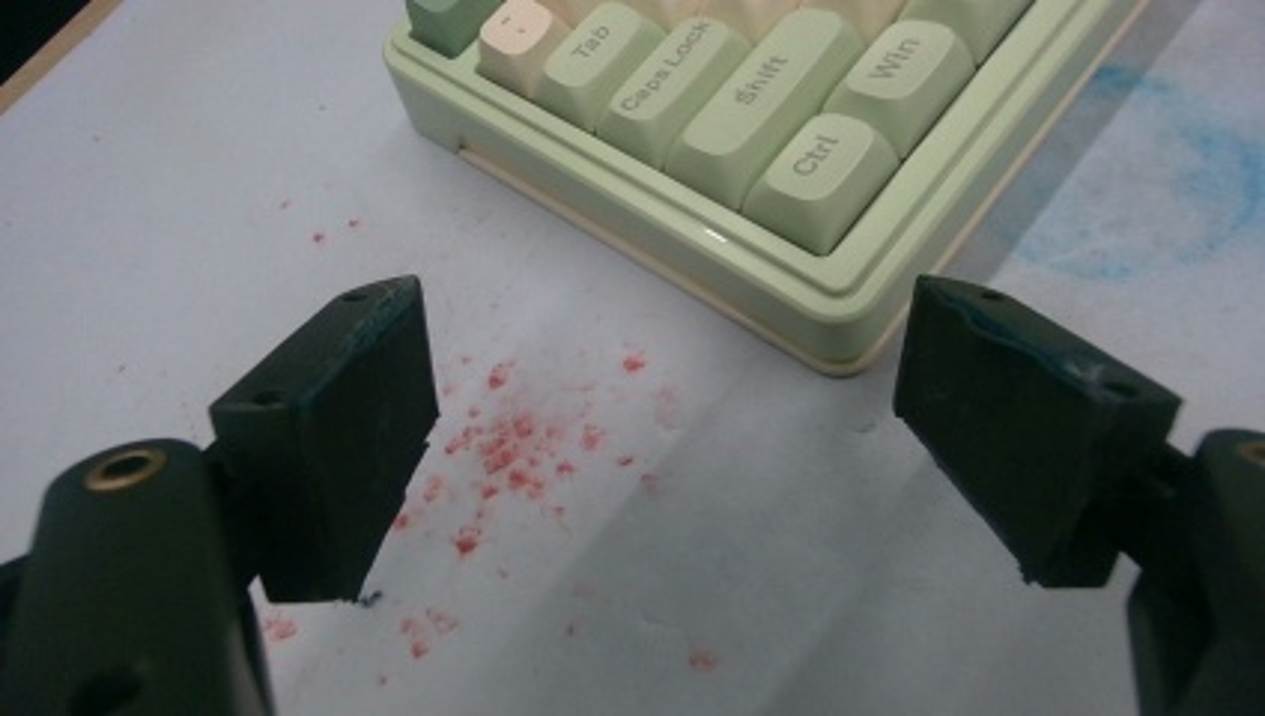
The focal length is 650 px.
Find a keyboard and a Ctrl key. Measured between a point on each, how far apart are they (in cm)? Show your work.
Keyboard: at (780, 141), depth ≈ 11.6 cm
Ctrl key: at (824, 180), depth ≈ 10.6 cm
Gap across the image ≈ 1.1 cm
Depth gap = 11.6 - 10.6 = 1.0 cm
Straight-line distance = √(gap across the image² + depth gap²) = √(1.1² + 1.0²) = 1.5 cm
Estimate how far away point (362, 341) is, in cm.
8.3
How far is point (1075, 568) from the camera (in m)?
0.074
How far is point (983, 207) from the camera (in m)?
0.123
